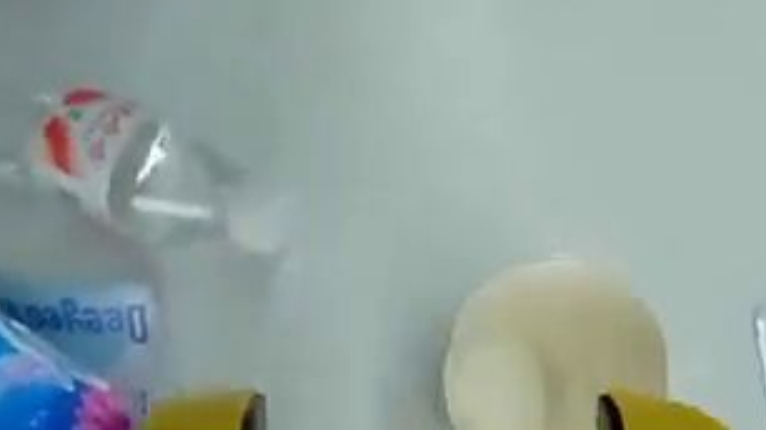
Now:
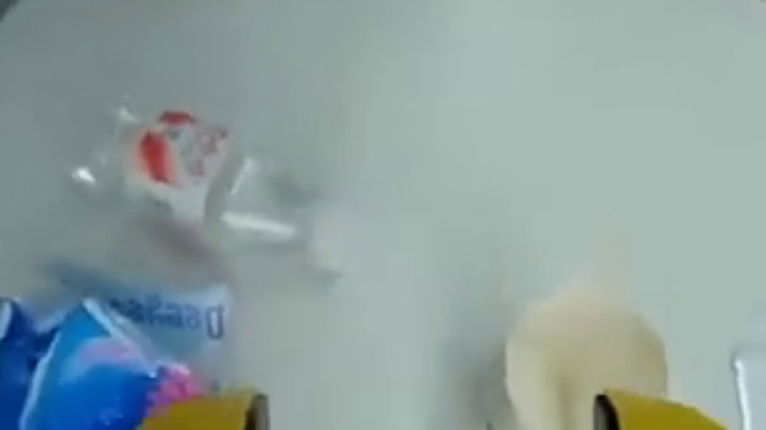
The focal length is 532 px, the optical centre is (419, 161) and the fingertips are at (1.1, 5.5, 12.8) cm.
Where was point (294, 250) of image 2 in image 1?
[216, 235]
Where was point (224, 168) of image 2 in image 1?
[126, 150]
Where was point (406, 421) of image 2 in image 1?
[359, 425]
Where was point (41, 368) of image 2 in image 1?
out of view
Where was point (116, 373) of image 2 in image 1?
[32, 392]
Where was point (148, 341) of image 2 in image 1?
[59, 353]
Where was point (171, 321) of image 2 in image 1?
[91, 326]
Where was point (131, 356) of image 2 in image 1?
[45, 371]
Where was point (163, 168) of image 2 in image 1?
[67, 156]
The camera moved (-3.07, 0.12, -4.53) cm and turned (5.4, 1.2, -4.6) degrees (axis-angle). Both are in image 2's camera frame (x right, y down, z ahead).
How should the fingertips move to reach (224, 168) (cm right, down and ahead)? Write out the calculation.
In image 1: (126, 150)
Lens distortion: too large to triangulate
Estimated depth ≈ 23.1 cm
Right of the camera ≈ -8.9 cm
Down from the camera ≈ 0.3 cm
From the fingertips = (right, down, depth) - fingertips = (-8.9, 0.3, 23.1) - (1.1, 5.5, 12.8) = (-10.0, -5.2, 10.3) cm
Would closing now pinch that exact spot? no
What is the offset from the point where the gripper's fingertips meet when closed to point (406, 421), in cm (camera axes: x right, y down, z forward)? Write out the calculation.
In image 1: (359, 425)
Lens distortion: too large to triangulate
Estimated depth ≈ 22.6 cm
Right of the camera ≈ -0.6 cm
Down from the camera ≈ 12.1 cm
From the fingertips = (right, down, depth) - fingertips = (-0.6, 12.1, 22.6) - (1.1, 5.5, 12.8) = (-1.7, 6.6, 9.8) cm
Would closing now pinch that exact spot? no
